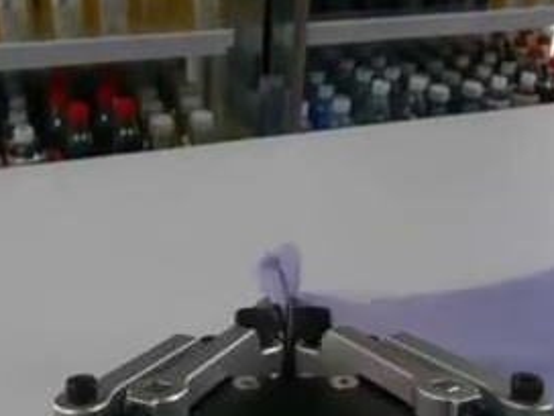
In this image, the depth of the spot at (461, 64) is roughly one hundred forty-six centimetres.
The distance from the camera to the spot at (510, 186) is fifty-three centimetres.
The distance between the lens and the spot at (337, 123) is one hundred twenty-five centimetres.
